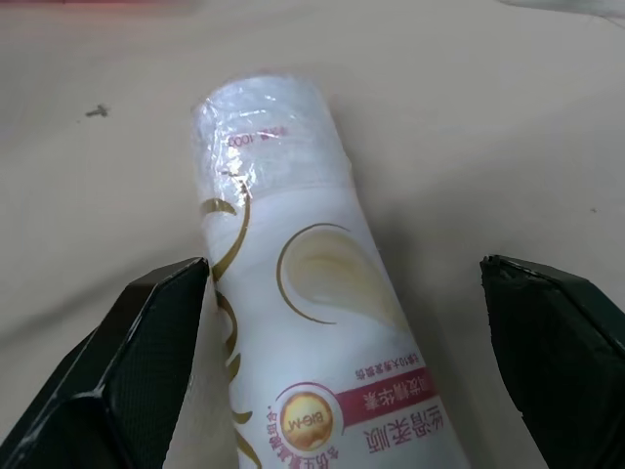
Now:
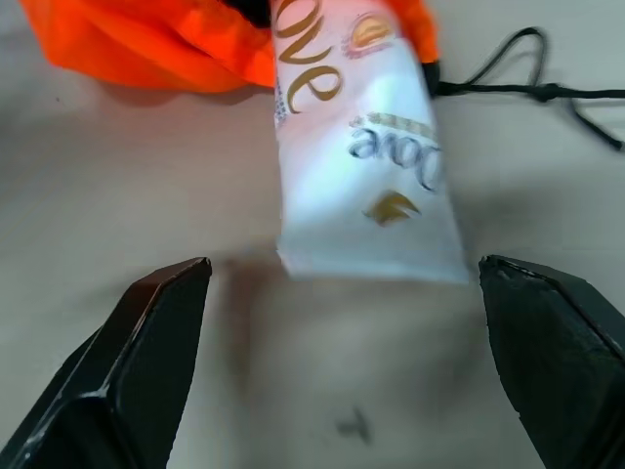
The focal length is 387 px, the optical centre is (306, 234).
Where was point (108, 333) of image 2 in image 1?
on the gripper
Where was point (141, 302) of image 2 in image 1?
on the gripper
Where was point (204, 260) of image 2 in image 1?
on the gripper
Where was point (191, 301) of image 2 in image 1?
on the gripper
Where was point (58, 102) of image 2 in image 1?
out of view
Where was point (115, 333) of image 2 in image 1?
on the gripper
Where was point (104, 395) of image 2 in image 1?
on the gripper
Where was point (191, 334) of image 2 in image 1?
on the gripper
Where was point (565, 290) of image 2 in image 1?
on the gripper
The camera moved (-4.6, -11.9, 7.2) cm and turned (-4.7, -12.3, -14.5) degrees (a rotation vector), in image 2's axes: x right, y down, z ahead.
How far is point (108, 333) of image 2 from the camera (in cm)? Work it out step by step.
Same point in image 1: it moves with the camera, so can't triangulate
Depth by eye ≈ 6.4 cm
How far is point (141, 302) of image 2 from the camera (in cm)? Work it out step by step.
Same point in image 1: it moves with the camera, so can't triangulate
Depth by eye ≈ 7.0 cm
